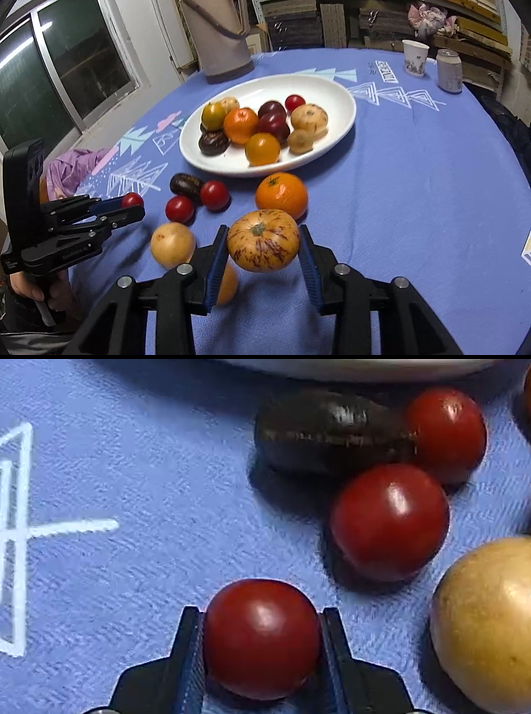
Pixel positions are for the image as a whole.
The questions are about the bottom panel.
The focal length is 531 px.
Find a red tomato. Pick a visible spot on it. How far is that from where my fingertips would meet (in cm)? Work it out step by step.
Where the fingertips would meet: pixel (260, 627), depth ≈ 13.1 cm
Red tomato: pixel (261, 648), depth ≈ 10.8 cm
Forward = object depth - fingertip depth = 10.8 - 13.1 = -2.3 cm
Right of the fingertips ≈ 0.0 cm
Down from the fingertips ≈ -0.2 cm
Straight-line distance = sqrt(forward^2 + right^2 + down^2) = sqrt((-2.3)^2 + 0.0^2 + (-0.2)^2) = 2.3 cm
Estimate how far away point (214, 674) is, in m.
0.113
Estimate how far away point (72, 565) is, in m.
0.145
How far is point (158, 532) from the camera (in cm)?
15.4
